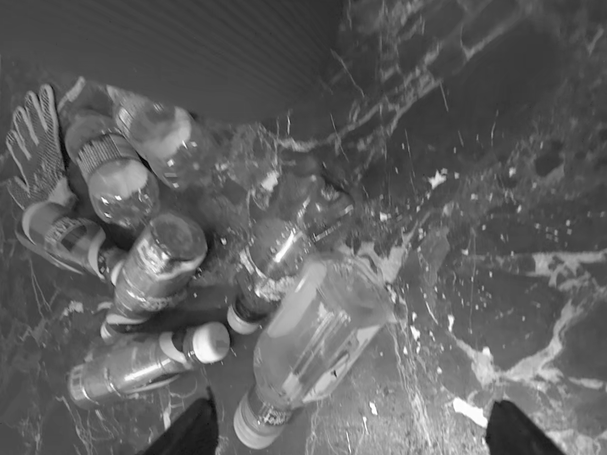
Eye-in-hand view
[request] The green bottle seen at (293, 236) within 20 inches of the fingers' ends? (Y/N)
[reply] Y
